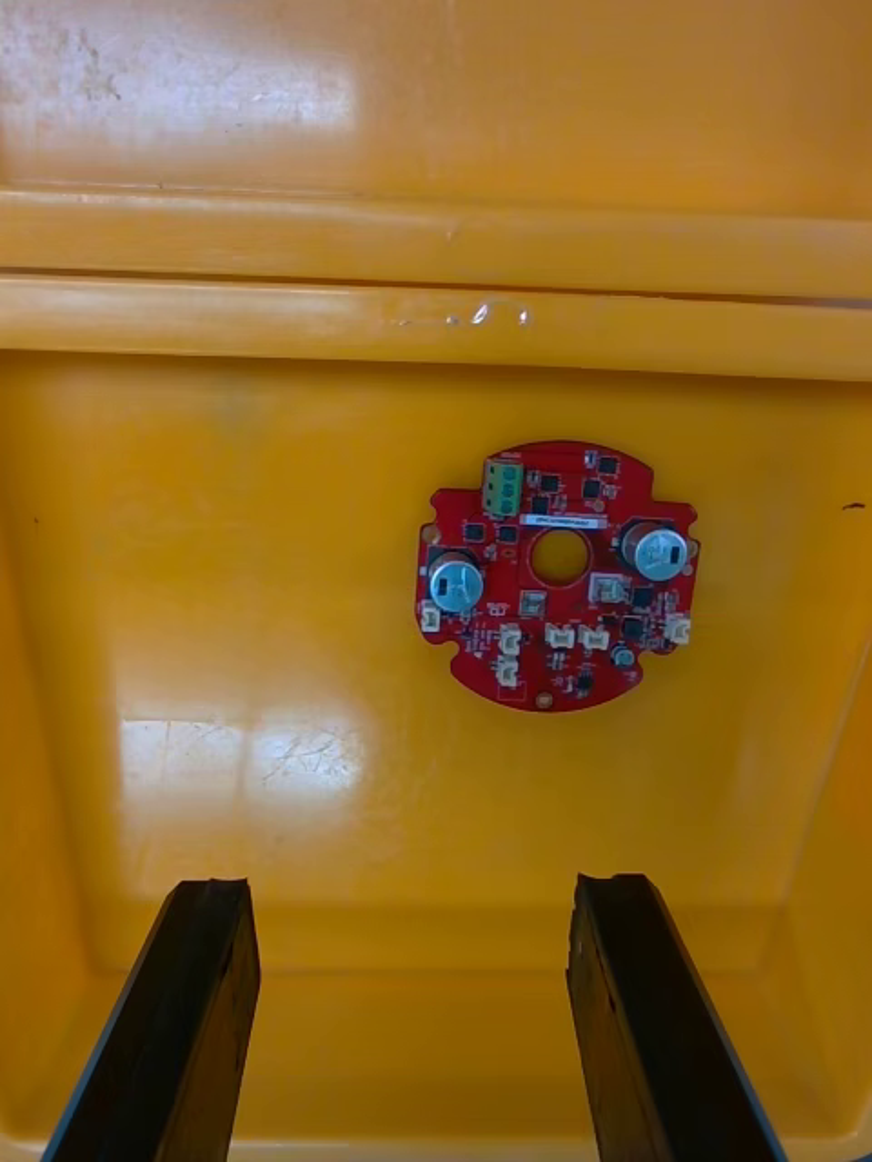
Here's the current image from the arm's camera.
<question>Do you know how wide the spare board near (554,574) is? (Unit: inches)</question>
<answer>Something like 3.6 inches.</answer>
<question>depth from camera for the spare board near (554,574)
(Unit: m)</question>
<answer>Estimated at 0.235 meters.</answer>
